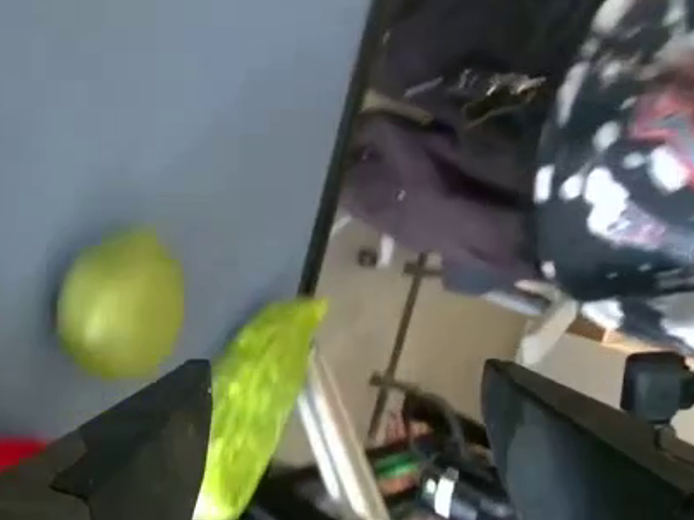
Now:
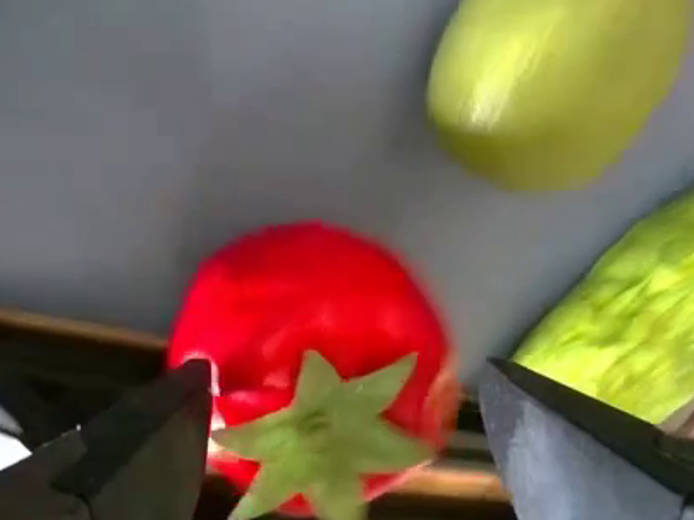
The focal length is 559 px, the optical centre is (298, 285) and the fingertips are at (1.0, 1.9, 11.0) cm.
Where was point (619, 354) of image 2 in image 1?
[226, 438]
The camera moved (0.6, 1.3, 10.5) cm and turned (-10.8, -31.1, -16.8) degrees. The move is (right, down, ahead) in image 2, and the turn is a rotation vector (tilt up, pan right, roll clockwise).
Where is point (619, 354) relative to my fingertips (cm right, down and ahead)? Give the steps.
Match in image 1: (226, 438)
Lens distortion: small
With the camera's turn undone = (226, 438) rotated by (10.8, 31.1, 16.8) degrees = (509, 352)
Shift in x = 509 - 619 = -110 px
Pixels from centre = 509 - 298 = 211 px
Depth = (focal length × move right - pixels from centre × move ahead) / shift = (559 × 0.6 - 211 × 10.5) / (-110) = (335.4 - 2215.5) / (-110) = -1880.1 / (-110) = 17.1 cm
Right of the camera = (x - centre x) × depth / focal length = (619 - 298) × 17.1 / 559 = 9.8 cm
Down from the camera = (y - centre y) × depth / focal length = (354 - 285) × 17.1 / 559 = 2.1 cm
From the fingertips = (right, down, depth) - fingertips = (9.8, 2.1, 17.1) - (1.0, 1.9, 11.0) = (8.8, 0.2, 6.1) cm
Would the fingertips close on that exact spot? no
